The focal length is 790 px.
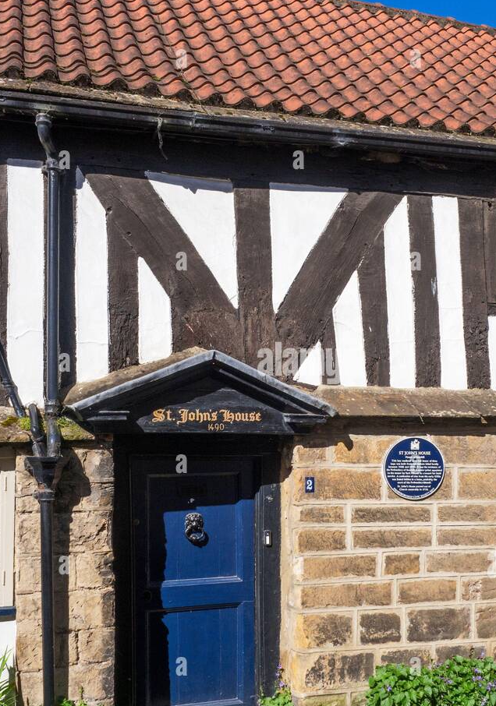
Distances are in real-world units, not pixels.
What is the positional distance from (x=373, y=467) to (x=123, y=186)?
3079 millimetres

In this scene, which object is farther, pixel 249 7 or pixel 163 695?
pixel 249 7

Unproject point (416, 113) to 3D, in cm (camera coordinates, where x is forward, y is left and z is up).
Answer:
(735, -155, 221)

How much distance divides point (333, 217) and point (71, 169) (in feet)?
7.21

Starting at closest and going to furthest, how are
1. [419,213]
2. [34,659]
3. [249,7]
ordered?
[34,659] → [419,213] → [249,7]

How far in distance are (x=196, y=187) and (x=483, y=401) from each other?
3074 millimetres

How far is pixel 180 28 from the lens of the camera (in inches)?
328

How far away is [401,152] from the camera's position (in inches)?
275

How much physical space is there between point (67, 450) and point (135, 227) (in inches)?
73.2

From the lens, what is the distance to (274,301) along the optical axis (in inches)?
265

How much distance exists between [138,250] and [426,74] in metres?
4.11

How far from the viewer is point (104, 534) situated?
6.01 metres

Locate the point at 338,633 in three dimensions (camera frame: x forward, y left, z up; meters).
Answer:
(6.35, -0.74, -2.31)

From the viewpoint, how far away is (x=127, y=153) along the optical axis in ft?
21.5

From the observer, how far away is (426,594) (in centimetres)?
661

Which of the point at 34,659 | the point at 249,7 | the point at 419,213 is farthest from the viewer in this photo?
the point at 249,7

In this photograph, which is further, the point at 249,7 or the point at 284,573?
the point at 249,7

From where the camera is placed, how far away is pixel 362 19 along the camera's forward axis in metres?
10.1

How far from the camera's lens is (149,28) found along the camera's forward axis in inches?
317

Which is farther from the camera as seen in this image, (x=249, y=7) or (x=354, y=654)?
(x=249, y=7)

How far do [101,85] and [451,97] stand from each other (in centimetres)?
357

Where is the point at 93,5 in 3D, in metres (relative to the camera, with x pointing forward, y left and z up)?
(8.33, 1.54, 3.49)

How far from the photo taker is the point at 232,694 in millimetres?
6509
